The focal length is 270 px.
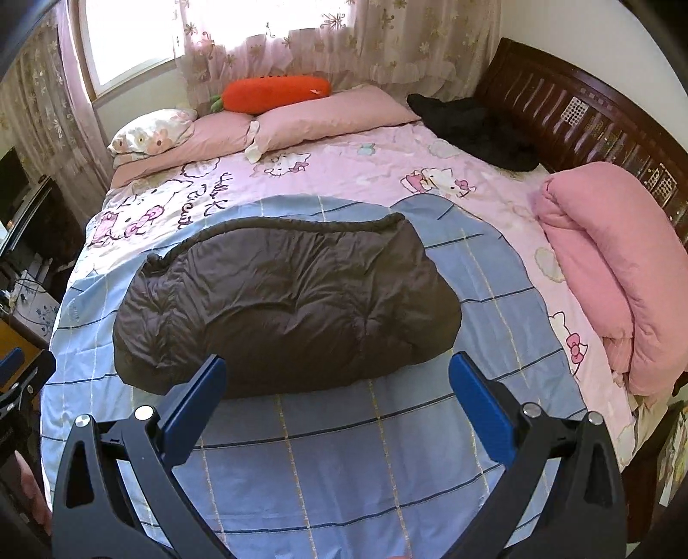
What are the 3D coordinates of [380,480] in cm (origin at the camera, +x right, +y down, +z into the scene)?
(6.2, 31.0, 32.3)

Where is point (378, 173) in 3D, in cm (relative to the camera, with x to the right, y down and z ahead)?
(11.5, -32.5, 74.8)

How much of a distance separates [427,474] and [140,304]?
0.58 meters

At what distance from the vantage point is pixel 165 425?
6.0 centimetres

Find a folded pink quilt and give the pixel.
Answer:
(611, 275)

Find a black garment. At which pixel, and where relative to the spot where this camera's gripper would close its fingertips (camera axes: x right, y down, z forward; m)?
[477, 129], offset (0.509, -0.599, 0.640)

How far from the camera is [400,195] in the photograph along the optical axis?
2.234ft

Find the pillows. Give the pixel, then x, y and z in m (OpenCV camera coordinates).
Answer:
(327, 116), at (-0.049, -0.617, 0.856)

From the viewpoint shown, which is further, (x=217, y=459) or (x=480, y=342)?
(x=480, y=342)

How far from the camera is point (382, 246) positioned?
417 mm

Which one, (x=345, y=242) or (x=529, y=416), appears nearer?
(x=529, y=416)

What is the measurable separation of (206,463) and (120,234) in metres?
0.75

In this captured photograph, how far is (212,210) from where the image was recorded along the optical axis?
66.1cm

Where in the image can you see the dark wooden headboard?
(594, 116)

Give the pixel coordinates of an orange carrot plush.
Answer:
(275, 93)

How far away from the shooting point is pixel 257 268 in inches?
14.42

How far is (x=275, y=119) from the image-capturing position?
83.1 centimetres

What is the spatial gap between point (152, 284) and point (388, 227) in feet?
1.48

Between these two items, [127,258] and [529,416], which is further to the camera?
[127,258]

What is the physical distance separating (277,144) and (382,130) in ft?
1.38

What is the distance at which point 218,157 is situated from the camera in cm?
86.7

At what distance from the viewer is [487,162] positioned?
799 millimetres
